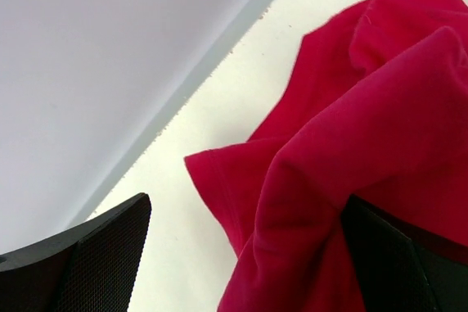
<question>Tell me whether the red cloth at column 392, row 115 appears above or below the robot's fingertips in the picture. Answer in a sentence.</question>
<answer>The red cloth at column 392, row 115 appears above the robot's fingertips in the picture.</answer>
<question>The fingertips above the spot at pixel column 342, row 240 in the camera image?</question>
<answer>Yes.</answer>
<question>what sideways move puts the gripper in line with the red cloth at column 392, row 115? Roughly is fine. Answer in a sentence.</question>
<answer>Measured sideways from the fingers, the position of the red cloth at column 392, row 115 is 5 centimeters right.</answer>
